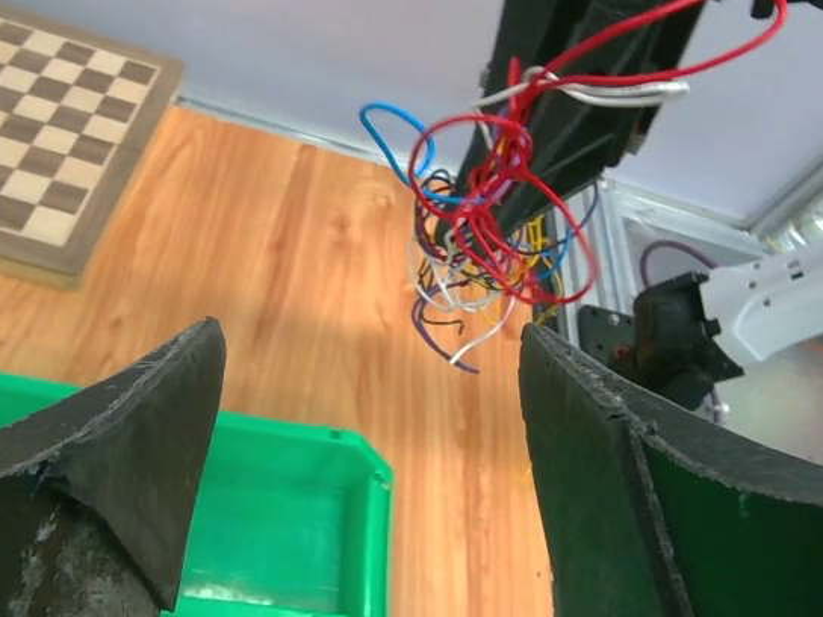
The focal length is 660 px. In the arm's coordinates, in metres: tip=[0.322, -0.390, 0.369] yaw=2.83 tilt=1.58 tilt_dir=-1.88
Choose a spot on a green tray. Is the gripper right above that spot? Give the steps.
Green tray: at (289, 530)
Going straight down, the gripper lands: below the image
Offset right in the image ≈ 0.029 m
Offset up in the image ≈ 0.065 m
Image right, in the arm's axes = (cos(yaw), sin(yaw)) = (cos(2.83), sin(2.83)) = (-0.952, 0.307)
Image up, in the arm's axes = (-sin(yaw), cos(yaw)) = (-0.307, -0.952)
Move = offset right · image right + offset up · image up = 0.029 · (-0.952, 0.307) + 0.065 · (-0.307, -0.952) = (-0.048, -0.053) m
Target = tip + move = (0.322, -0.390) + (-0.048, -0.053) = (0.274, -0.443) m
Distance to move = √((-0.048)² + (-0.053)²) = 0.072 m
Lined up (within 0.02 m)? 0.072 ≥ 0.02, so no
